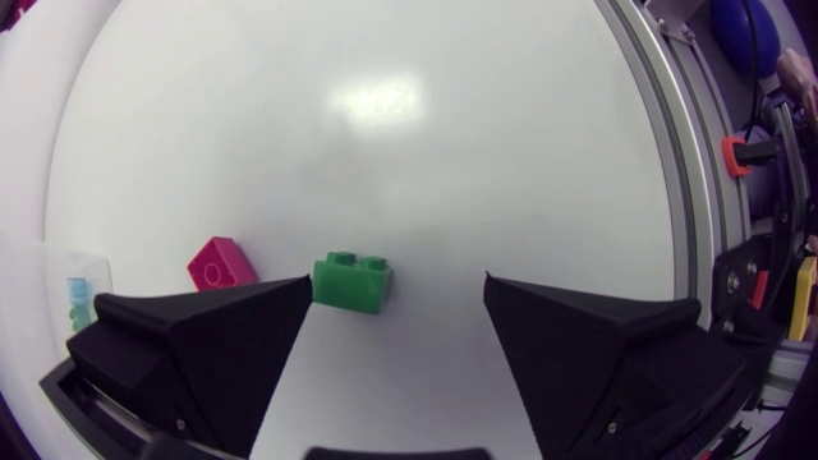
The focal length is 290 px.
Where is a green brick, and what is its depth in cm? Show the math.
Position in the image: (350, 281)
Edge pixels: (314, 274), (387, 287)
Apparent size = sqrt((387 - 314)**2 + (287 - 274)**2) = 74 px
Real size ~ 3.3 cm
Distance from the camera = focal length * real size / apparent size = 290 * 3.3 / 74 = 12.9 cm
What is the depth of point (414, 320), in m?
0.145
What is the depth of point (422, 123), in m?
0.159
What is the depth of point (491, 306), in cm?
10.5
